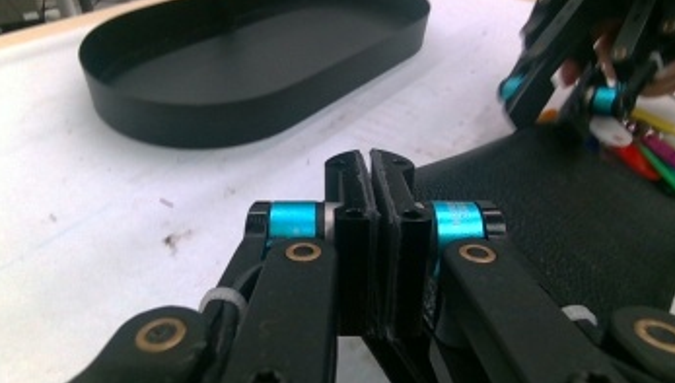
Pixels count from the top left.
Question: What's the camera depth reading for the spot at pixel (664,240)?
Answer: Roughly 18.5 centimeters

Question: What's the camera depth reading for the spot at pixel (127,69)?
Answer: Roughly 29.7 centimeters

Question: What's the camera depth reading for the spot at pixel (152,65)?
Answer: Roughly 30.5 centimeters

